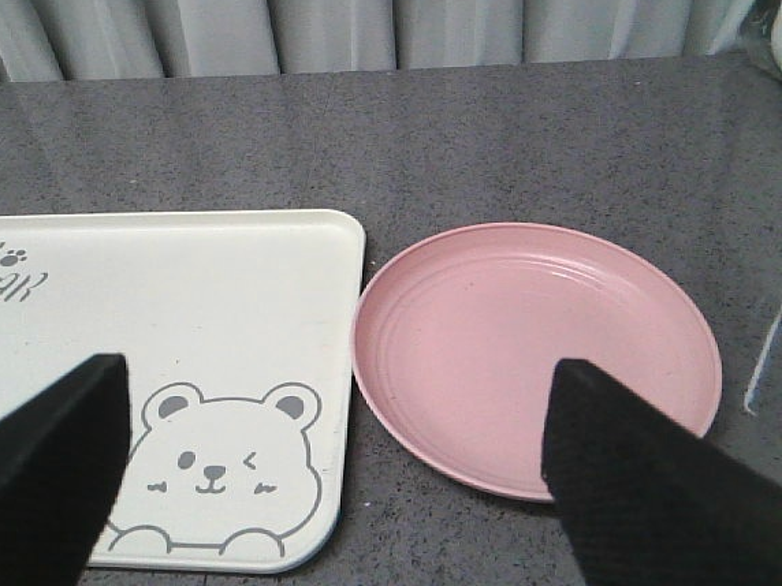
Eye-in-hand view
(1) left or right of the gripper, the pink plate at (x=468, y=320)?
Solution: right
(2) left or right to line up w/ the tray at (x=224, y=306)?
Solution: left
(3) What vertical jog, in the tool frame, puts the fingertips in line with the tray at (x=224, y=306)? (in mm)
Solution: 136 down
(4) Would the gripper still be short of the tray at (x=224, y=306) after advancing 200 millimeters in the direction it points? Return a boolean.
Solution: true
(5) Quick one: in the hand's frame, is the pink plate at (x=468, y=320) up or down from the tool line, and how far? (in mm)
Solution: 130 down
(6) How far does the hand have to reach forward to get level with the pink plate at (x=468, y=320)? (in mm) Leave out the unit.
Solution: 274
